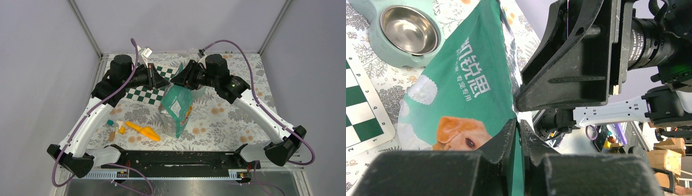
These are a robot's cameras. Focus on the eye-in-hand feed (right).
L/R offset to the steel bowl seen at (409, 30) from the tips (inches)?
Probably 10.6 inches left.
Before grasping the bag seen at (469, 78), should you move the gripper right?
no
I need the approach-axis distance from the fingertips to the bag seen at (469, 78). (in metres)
Roughly 0.050 metres ahead of the tips.
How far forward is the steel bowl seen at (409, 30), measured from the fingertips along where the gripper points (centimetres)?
32.0 centimetres forward.
